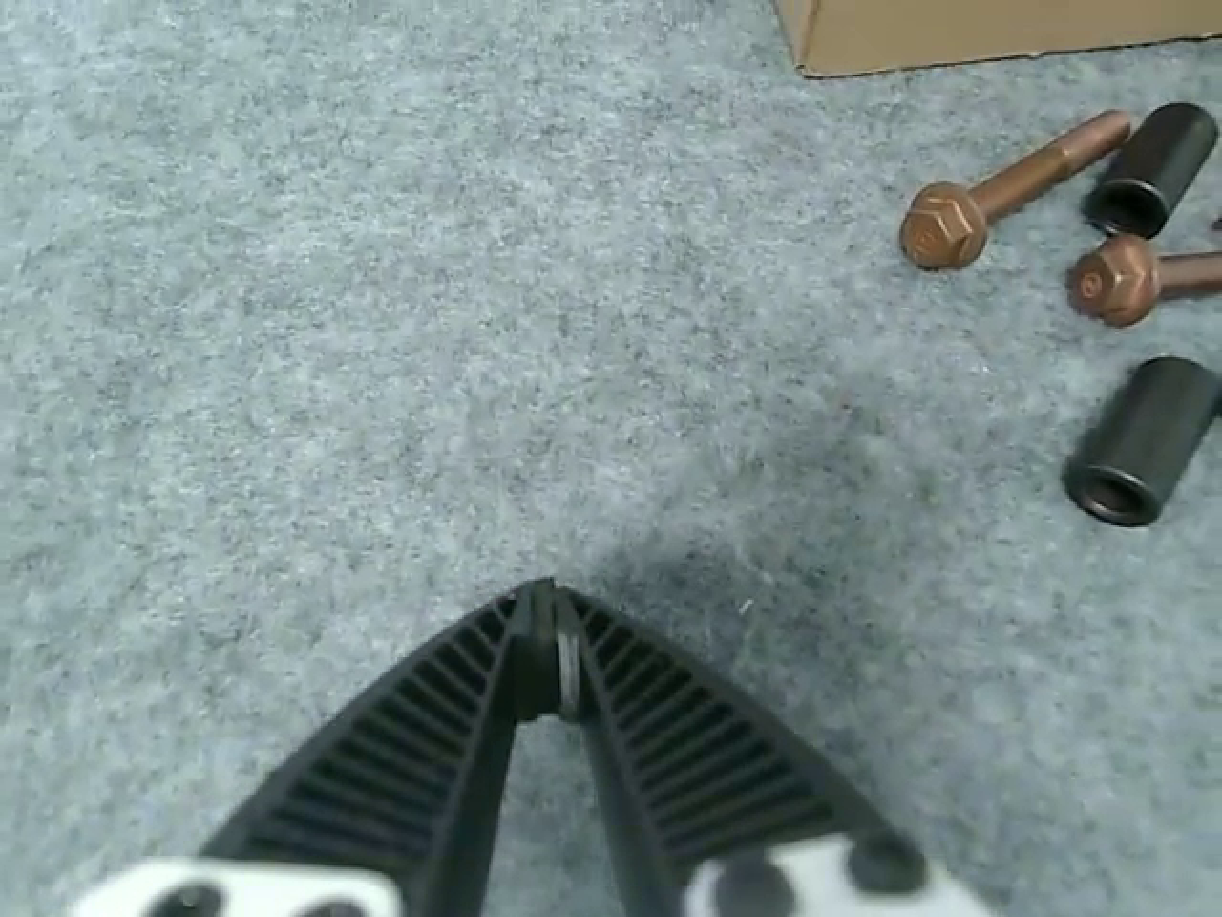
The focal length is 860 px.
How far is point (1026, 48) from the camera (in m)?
0.236
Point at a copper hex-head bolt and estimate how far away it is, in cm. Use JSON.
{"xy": [1117, 281], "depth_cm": 18.9}
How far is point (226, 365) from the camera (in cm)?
19.1
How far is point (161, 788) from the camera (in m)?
0.153
